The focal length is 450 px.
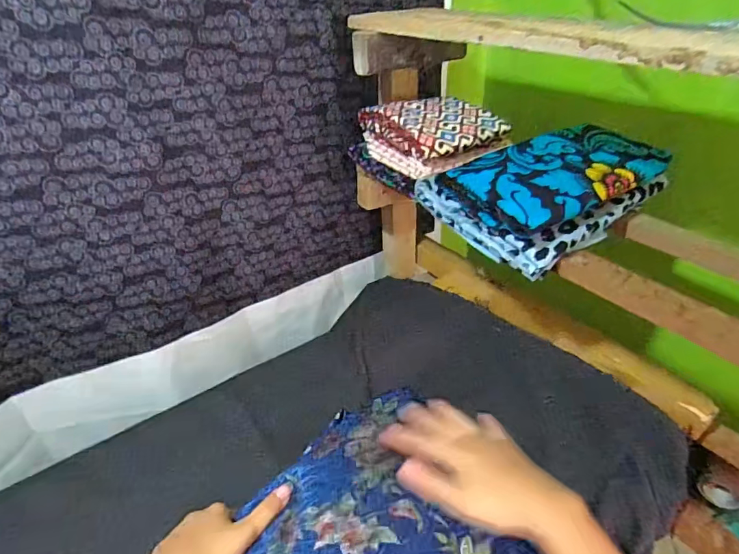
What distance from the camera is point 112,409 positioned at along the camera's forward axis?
782 millimetres

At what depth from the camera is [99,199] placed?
616mm

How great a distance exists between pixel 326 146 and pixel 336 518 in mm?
602

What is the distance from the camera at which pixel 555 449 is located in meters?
0.55

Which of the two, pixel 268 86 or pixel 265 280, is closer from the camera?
pixel 268 86

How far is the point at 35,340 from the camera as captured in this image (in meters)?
0.66

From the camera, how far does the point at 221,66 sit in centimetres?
63.6

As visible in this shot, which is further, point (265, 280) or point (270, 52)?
point (265, 280)

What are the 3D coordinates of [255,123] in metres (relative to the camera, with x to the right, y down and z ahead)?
(-0.176, -0.238, 0.702)

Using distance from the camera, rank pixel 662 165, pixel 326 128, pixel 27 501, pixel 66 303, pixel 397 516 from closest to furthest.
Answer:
pixel 397 516 < pixel 27 501 < pixel 662 165 < pixel 66 303 < pixel 326 128

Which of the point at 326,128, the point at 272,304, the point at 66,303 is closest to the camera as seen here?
the point at 66,303

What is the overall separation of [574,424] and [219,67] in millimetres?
664

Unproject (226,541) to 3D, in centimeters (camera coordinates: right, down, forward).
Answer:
(-11.9, 22.0, 37.8)

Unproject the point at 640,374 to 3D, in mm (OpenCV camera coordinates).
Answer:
(376, 135, 629)

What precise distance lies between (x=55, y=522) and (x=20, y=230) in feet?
1.17

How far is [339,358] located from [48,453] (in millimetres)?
497

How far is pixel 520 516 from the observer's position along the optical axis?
1.133 feet

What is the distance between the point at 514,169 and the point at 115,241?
1.814 feet

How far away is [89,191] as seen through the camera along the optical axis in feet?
1.99

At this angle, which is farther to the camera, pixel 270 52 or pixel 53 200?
pixel 270 52

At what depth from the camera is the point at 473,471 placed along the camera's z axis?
382 millimetres

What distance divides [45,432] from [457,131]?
2.578 ft

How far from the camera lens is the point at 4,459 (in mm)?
690
